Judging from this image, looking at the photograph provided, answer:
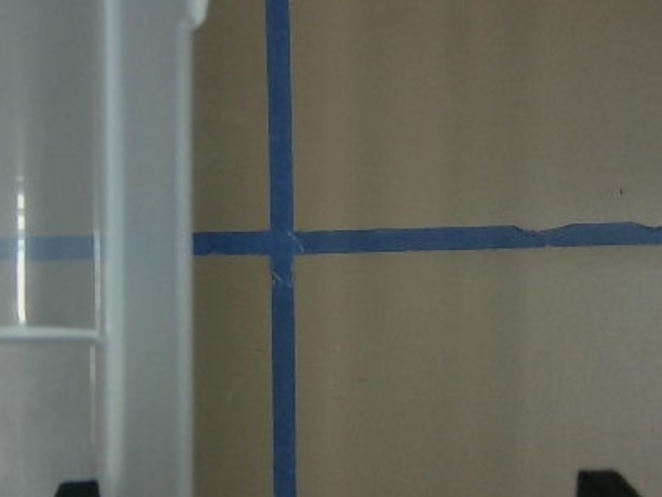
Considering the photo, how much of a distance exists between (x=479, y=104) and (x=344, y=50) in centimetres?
6.2

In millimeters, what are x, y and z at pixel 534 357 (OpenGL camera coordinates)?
(89, -48, -352)

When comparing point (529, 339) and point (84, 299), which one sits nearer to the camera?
point (84, 299)

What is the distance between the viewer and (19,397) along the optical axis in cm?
31.1

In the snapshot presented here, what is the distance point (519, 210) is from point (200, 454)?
0.173m

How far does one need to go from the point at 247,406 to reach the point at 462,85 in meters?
0.165

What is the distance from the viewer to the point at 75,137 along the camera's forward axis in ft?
1.018

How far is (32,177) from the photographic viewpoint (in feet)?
1.012

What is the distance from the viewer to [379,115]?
1.077ft

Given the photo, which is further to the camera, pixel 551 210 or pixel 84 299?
pixel 551 210

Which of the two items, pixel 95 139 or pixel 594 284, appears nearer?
pixel 95 139

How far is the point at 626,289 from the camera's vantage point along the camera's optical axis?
1.163ft

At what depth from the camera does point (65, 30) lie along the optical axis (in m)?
0.304

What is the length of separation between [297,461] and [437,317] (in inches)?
3.44

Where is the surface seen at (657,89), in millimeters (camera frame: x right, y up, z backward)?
(142, 70, -345)

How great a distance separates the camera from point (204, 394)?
1.091 feet

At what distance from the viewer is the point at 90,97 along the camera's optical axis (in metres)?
0.309

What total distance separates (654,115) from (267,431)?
0.217m

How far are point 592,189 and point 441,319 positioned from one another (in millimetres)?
87

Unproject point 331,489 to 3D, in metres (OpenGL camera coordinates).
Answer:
(0.000, -0.106, -0.347)

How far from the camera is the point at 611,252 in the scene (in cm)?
35.1
